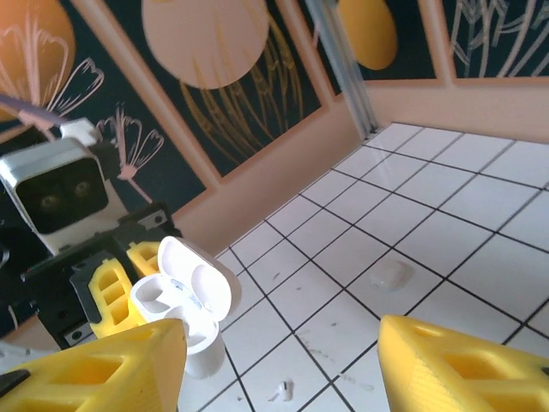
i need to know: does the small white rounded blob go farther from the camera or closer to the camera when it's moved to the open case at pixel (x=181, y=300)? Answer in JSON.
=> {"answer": "closer"}
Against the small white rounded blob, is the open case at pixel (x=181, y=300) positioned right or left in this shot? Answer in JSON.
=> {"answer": "left"}
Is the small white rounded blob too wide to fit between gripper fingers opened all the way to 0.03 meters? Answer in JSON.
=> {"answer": true}
